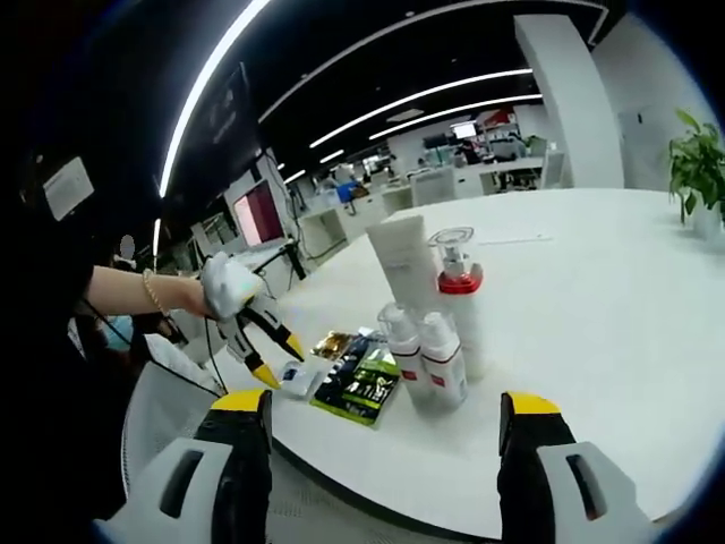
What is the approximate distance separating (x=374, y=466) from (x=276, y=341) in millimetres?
241

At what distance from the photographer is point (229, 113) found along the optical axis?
522mm

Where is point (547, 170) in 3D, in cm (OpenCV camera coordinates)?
(126.3, -83.4, 128.9)

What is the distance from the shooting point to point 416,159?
5.103 m

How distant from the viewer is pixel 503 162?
7.778ft

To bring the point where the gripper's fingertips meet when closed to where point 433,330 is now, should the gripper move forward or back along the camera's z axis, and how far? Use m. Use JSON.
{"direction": "forward", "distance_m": 0.053}

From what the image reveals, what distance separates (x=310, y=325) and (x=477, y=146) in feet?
16.120

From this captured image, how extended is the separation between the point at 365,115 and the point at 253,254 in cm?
455.7

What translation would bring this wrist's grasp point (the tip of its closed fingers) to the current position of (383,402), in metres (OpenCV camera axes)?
(-0.004, 0.086, 0.130)

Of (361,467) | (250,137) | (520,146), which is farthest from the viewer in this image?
(520,146)

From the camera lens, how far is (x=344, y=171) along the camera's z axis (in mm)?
3415

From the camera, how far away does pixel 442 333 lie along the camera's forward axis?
181 millimetres

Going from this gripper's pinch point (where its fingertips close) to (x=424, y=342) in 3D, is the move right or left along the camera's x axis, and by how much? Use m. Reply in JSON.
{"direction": "right", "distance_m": 0.028}

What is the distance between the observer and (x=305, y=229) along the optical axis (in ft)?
12.059

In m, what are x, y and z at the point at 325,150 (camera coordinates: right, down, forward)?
(-1.197, -3.113, 4.887)

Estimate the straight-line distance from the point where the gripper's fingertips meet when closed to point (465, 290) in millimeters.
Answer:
103

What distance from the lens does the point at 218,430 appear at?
61 millimetres

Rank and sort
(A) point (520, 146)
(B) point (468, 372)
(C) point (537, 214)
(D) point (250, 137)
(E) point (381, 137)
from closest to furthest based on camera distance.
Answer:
(B) point (468, 372) < (D) point (250, 137) < (C) point (537, 214) < (A) point (520, 146) < (E) point (381, 137)

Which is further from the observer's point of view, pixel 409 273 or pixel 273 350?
pixel 273 350

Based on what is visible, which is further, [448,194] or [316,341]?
[448,194]

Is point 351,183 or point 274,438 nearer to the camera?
point 274,438

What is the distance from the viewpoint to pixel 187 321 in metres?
1.401

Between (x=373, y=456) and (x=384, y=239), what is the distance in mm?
220

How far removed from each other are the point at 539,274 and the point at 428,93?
5.052 m

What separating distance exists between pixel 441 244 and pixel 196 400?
39.1 cm

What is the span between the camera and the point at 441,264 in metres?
0.217

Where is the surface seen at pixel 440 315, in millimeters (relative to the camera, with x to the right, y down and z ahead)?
(50, 26, 183)
